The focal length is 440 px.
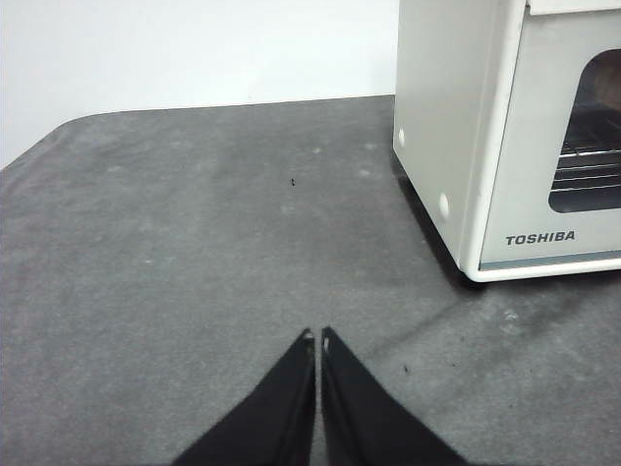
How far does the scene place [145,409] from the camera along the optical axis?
0.247 metres

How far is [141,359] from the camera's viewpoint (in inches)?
10.93

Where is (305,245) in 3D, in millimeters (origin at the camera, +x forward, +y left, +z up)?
(369, 4, -10)

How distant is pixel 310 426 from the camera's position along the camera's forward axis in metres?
0.100

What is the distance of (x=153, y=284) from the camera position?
0.339 metres

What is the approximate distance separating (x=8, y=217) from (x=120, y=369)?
0.265 meters

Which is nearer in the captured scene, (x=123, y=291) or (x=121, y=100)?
(x=123, y=291)

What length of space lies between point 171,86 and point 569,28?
23.76 inches

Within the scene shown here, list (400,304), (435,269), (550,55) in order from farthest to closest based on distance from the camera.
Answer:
(435,269) > (400,304) > (550,55)

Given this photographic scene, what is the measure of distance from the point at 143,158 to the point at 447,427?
46.3 cm

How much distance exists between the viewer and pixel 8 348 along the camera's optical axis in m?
0.293

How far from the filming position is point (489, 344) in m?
0.268

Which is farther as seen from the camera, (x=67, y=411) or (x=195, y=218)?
(x=195, y=218)

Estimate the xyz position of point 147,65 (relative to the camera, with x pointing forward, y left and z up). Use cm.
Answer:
(66.9, 24.0, 24.8)

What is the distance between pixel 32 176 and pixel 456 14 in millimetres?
489

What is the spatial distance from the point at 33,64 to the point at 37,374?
22.28 inches

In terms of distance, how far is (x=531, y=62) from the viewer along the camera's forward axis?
0.667 feet

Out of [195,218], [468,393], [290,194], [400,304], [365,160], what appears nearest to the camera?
[468,393]

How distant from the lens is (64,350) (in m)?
0.289

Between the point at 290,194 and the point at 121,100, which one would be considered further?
the point at 121,100

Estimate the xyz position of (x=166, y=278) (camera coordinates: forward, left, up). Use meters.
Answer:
(0.344, 0.110, -0.035)

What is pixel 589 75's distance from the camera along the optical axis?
0.692ft

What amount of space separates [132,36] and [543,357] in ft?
2.149
